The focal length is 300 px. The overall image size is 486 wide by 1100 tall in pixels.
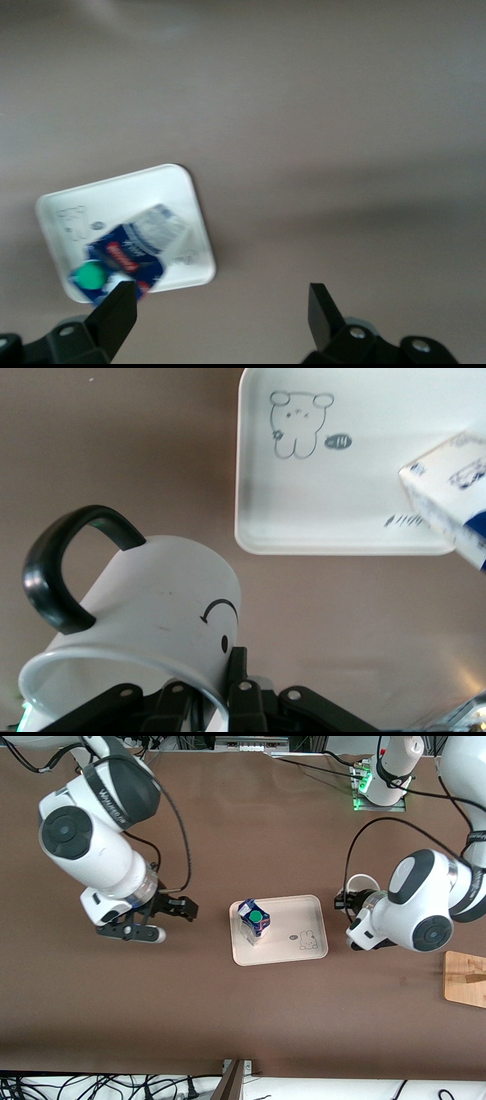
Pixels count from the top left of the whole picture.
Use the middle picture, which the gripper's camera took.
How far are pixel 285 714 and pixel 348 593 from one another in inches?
14.42

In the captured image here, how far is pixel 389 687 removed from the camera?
0.647 meters

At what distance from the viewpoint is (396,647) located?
54.6 centimetres

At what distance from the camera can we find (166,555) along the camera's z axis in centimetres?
15.7

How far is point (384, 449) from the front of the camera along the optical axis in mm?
305

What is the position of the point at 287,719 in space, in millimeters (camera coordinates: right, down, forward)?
(15, 60, 105)

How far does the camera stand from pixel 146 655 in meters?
0.112

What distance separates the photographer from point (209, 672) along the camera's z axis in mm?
122

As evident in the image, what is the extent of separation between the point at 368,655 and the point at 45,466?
0.584m

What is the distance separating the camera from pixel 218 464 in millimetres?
306

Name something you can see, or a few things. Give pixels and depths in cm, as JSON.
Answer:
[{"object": "milk", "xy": [455, 497], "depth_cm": 25.1}, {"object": "tray", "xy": [358, 483], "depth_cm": 32.7}, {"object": "cup", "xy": [151, 594], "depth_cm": 13.3}]

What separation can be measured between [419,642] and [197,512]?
1.572 ft

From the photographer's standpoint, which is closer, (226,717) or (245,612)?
(226,717)

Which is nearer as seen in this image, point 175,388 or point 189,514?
point 175,388

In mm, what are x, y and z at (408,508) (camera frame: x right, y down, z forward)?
(197, -55, 354)

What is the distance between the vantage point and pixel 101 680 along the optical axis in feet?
0.551

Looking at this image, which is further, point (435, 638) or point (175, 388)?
point (435, 638)

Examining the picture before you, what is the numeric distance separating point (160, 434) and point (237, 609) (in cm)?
20.1
